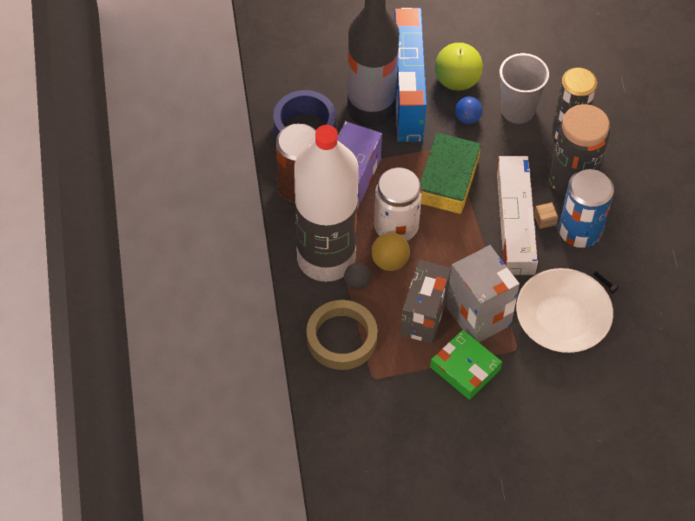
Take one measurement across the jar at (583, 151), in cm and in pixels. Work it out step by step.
Physical size ≈ 7.1 cm
Opposite edges: (556, 145), (603, 156)
Size in the image = √((603 − 556)² + (156 − 145)²) = 48 px
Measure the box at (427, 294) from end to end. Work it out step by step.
Physical size ≈ 11.2 cm
Opposite edges: (413, 338), (437, 264)
Size in the image = √((437 − 413)² + (338 − 264)²) = 78 px
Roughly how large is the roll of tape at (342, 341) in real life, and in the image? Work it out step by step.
Physical size ≈ 10.5 cm
Opposite edges: (342, 300), (342, 369)
Size in the image = 369 − 300 = 69 px
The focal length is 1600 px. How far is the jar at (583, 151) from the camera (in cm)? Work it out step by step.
Distance = focal length × physical size ÷ size in the image = 1600 × 7.1 ÷ 48 = 236.7 cm
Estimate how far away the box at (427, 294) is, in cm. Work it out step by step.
Distance = focal length × physical size ÷ size in the image = 1600 × 11.2 ÷ 78 = 229.7 cm
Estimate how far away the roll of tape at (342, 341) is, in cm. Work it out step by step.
Distance = focal length × physical size ÷ size in the image = 1600 × 10.5 ÷ 69 = 243.5 cm
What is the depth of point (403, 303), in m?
2.351
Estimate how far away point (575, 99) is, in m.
2.404
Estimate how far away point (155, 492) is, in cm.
286.1
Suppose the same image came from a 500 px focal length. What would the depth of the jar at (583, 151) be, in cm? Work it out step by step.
Distance = focal length × physical size ÷ size in the image = 500 × 7.1 ÷ 48 = 74.0 cm
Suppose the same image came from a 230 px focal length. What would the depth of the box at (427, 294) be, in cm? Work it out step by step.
Distance = focal length × physical size ÷ size in the image = 230 × 11.2 ÷ 78 = 33.0 cm
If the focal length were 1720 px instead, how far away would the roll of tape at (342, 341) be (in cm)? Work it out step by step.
Distance = focal length × physical size ÷ size in the image = 1720 × 10.5 ÷ 69 = 261.7 cm
